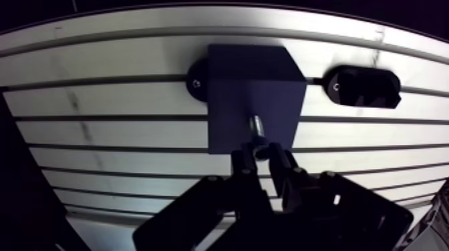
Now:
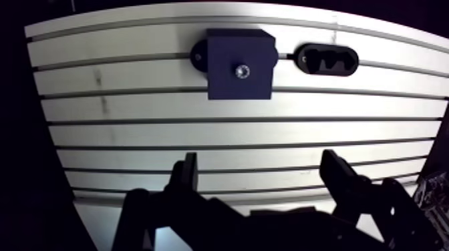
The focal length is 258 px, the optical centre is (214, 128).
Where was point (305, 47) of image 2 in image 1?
[339, 72]
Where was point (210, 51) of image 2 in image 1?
[210, 95]
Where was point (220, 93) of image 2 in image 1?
[224, 146]
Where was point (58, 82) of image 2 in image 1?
[31, 104]
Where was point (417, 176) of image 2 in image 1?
[433, 196]
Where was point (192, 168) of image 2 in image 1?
on the gripper
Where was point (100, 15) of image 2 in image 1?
[67, 26]
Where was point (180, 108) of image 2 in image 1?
[176, 138]
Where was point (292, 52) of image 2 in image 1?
[321, 76]
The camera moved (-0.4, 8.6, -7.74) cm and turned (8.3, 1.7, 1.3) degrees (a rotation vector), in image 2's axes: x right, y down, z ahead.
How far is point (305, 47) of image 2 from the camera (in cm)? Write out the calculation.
Same point in image 1: (339, 72)
Lens distortion: too large to triangulate
Estimated depth ≈ 32.7 cm
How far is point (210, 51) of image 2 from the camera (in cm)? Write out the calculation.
Same point in image 1: (210, 95)
Lens distortion: small
Without the rotation = (210, 95) rotated by (-8.3, -1.7, -1.3) degrees = (202, 133)
Parallax in y = 133 - 51 = 82 px
Pixels from centre = 133 - 128 = 5 px
Depth = (focal length × move down - pixels from centre × move ahead) / parallax = (258 × 8.6 - 5 × (-7.74)) / 82 = (2218.8 - (-38.7)) / 82 = 2257.5 / 82 = 27.5 cm
